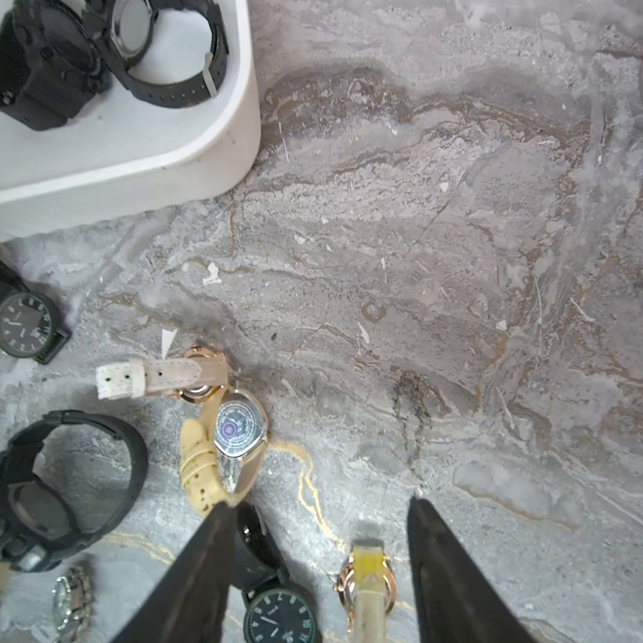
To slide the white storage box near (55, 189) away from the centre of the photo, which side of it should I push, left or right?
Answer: right
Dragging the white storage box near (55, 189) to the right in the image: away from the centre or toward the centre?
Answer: toward the centre
